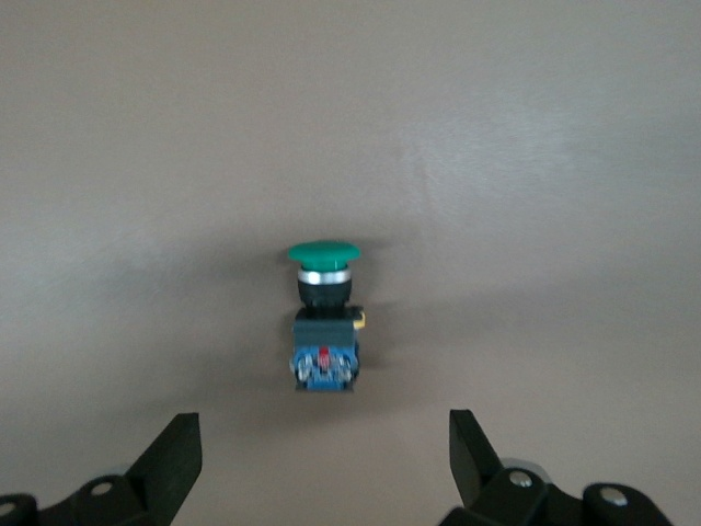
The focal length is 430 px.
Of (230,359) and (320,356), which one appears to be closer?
(320,356)

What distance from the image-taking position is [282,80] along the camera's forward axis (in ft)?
0.76

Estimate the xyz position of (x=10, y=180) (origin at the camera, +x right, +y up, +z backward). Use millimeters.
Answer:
(-199, 49, -244)

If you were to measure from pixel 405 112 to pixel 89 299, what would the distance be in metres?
0.21

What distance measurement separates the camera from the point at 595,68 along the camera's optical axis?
0.730 feet

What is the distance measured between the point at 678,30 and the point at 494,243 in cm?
14.3

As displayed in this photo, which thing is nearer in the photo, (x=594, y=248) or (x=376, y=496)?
(x=594, y=248)

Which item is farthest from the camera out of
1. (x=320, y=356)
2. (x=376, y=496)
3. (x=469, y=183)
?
(x=376, y=496)

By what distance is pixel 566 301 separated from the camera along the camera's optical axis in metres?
0.24

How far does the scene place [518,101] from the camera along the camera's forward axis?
226mm

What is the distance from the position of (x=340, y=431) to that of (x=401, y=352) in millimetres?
62

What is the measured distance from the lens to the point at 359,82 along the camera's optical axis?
0.23 m

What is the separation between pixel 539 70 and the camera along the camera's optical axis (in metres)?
0.22

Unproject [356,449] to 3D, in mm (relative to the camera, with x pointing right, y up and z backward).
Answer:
(2, -112, -257)

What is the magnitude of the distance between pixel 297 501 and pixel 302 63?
0.26 m

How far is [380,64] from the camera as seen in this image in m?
0.23

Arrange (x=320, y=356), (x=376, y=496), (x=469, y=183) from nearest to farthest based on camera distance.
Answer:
(x=320, y=356), (x=469, y=183), (x=376, y=496)

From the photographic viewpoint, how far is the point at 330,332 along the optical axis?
0.693 ft

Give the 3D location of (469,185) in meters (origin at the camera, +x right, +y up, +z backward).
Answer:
(0.064, 0.043, -0.233)

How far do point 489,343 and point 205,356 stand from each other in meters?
0.17

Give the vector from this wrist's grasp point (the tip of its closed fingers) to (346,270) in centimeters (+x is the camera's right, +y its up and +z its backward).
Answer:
(0.7, 5.7, -5.5)

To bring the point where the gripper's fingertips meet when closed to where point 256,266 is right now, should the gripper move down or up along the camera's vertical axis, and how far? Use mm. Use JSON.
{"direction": "up", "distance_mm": 59}

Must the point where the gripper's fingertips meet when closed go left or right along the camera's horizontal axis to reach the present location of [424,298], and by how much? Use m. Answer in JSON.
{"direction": "right", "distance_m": 0.051}

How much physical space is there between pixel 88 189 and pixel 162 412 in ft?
0.46

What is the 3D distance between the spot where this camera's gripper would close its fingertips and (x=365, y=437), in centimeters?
10.3

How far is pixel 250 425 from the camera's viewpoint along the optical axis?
0.26 metres

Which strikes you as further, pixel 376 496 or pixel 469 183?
pixel 376 496
